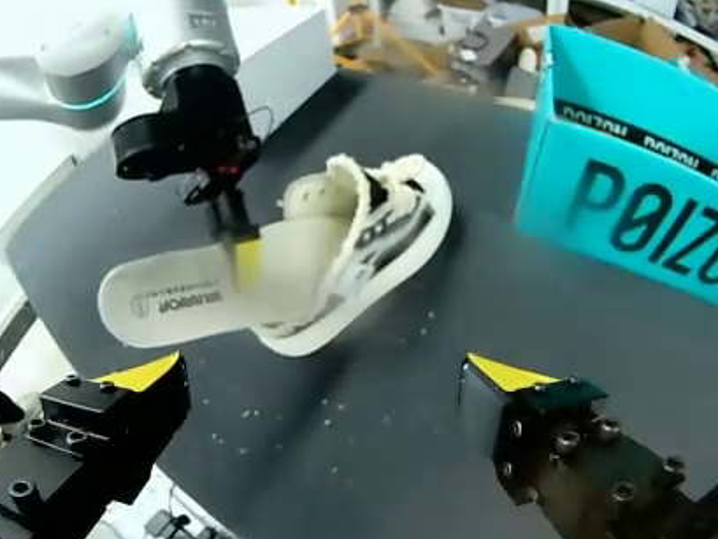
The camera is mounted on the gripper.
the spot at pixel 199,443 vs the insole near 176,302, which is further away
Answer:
The spot at pixel 199,443 is farther.
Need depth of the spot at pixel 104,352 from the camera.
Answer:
Looks like 35.7 cm.
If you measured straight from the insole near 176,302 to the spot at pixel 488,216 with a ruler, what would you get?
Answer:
Roughly 34.5 cm in a straight line.
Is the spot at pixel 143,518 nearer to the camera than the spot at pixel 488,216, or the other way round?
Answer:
The spot at pixel 488,216 sits closer.
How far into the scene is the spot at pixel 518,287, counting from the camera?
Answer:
Roughly 36.3 cm from the viewpoint.
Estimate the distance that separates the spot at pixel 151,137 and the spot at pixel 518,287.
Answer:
My estimate is 36.3 cm.
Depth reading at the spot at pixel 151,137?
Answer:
I'd estimate 22.4 cm.
